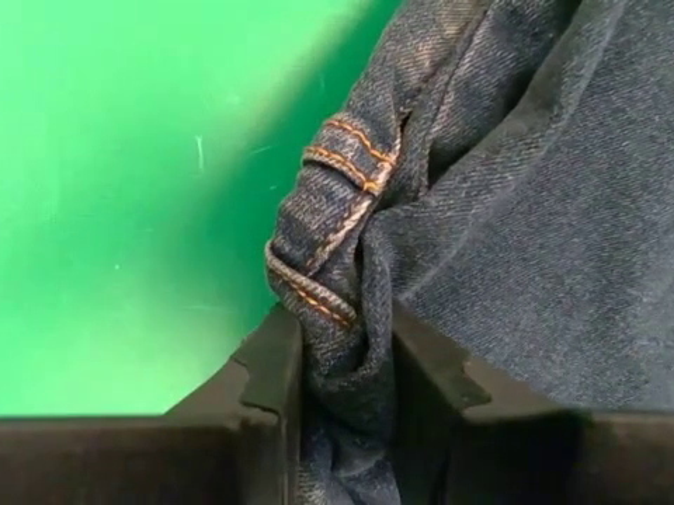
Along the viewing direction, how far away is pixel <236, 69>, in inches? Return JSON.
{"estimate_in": 5.3}
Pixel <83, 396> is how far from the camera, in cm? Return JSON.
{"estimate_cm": 13.5}
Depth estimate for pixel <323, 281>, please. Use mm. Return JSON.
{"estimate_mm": 93}
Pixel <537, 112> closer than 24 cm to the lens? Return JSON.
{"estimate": true}
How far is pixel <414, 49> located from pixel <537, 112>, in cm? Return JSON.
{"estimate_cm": 3.6}
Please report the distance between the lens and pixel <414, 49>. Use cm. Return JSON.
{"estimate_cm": 11.0}
